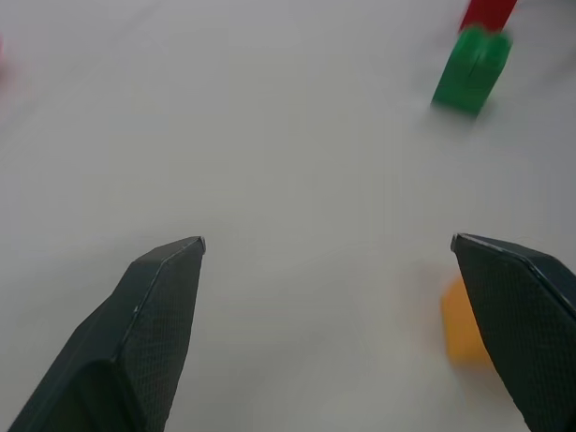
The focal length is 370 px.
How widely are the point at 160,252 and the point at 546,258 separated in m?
0.081

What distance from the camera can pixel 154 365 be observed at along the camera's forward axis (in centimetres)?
6.6

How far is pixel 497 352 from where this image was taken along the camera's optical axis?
8.0cm

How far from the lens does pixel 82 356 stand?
0.056 meters

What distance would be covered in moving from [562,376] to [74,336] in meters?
0.082

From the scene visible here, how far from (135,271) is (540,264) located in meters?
0.079

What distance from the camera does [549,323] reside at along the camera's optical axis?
6.5 centimetres

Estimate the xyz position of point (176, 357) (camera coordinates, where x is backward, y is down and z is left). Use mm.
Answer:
(-76, 29, 23)

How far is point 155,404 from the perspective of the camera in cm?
6.6

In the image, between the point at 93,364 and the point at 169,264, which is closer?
the point at 93,364

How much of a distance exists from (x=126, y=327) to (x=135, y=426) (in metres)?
0.018

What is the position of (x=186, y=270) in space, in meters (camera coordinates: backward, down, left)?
(-0.087, 0.013, 0.024)

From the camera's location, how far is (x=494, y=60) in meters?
0.194

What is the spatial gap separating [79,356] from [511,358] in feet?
0.267

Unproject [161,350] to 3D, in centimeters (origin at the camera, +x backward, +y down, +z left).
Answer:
(-6.9, 2.5, 2.4)

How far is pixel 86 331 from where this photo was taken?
2.36 inches

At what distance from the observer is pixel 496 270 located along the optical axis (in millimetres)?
79

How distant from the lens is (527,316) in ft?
0.230

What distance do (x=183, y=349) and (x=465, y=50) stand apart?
0.673 feet
